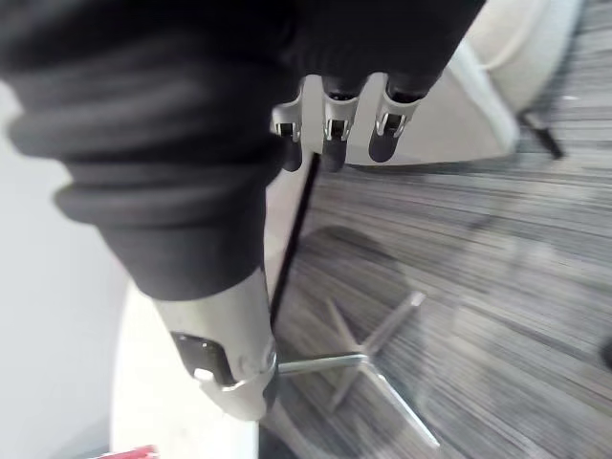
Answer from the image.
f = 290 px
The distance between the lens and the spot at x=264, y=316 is 6.8 cm.
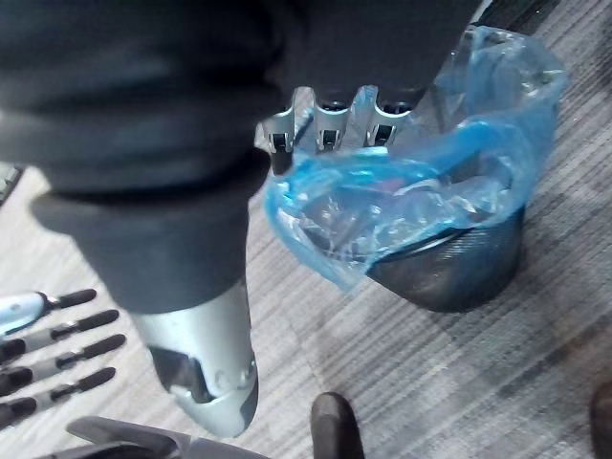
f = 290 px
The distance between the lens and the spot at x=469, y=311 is 35.3 cm.
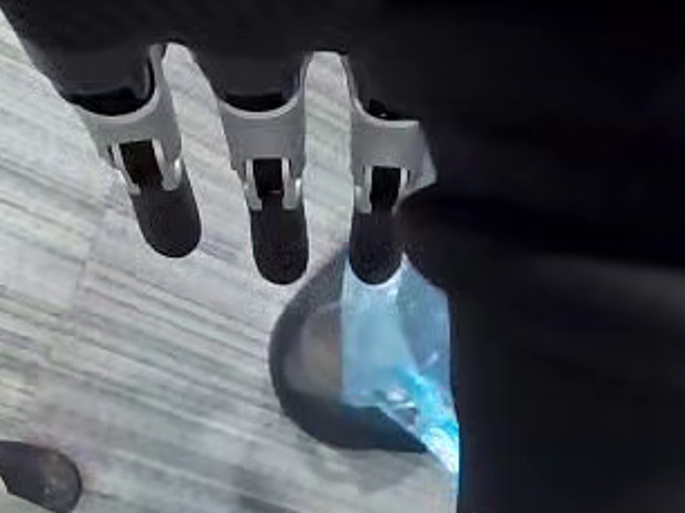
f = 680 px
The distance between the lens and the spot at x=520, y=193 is 5.9 cm.
